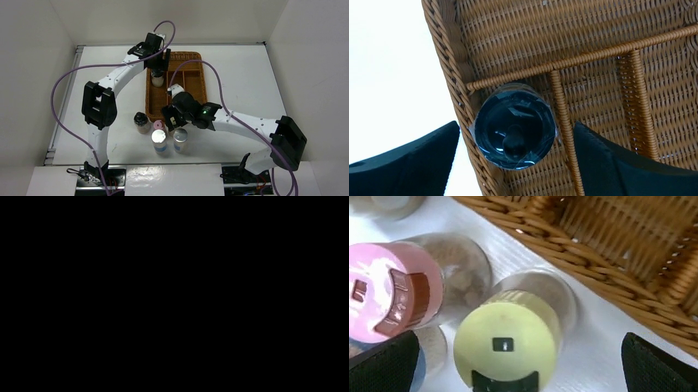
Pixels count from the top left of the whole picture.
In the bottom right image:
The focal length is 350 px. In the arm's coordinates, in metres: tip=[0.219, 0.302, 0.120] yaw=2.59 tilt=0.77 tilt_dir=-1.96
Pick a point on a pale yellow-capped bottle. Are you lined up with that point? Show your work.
Pale yellow-capped bottle: pixel (506, 348)
Where the gripper would land, going straight down: (519, 338)
Gap right in the image ≈ -0.006 m
Gap up in the image ≈ -0.005 m
Image right, in the arm's axes = (cos(yaw), sin(yaw)) = (cos(2.59), sin(2.59)) = (-0.852, 0.524)
Image up, in the arm's axes = (-sin(yaw), cos(yaw)) = (-0.524, -0.852)
Move = gap right × image right + gap up × image up = -0.006 × (-0.852, 0.524) + (-0.005) × (-0.524, -0.852) = (0.008, 0.001) m
Goal = tip + move = (0.219, 0.302) + (0.008, 0.001) = (0.227, 0.303) m
Distance to move = √(0.008² + 0.001²) = 0.008 m
Lined up (within 0.02 m)? 0.008 < 0.02, so yes
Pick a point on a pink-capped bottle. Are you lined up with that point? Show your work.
Pink-capped bottle: pixel (381, 292)
Where the gripper would land, going straight down: (519, 338)
Gap right in the image ≈ -0.063 m
Gap up in the image ≈ 0.019 m
Image right, in the arm's axes = (cos(yaw), sin(yaw)) = (cos(2.59), sin(2.59)) = (-0.852, 0.524)
Image up, in the arm's axes = (-sin(yaw), cos(yaw)) = (-0.524, -0.852)
Move = gap right × image right + gap up × image up = -0.063 × (-0.852, 0.524) + 0.019 × (-0.524, -0.852) = (0.044, -0.049) m
Goal = tip + move = (0.219, 0.302) + (0.044, -0.049) = (0.263, 0.253) m
Distance to move = √(0.044² + (-0.049)²) = 0.066 m
Lined up (within 0.02 m)? 0.066 ≥ 0.02, so no
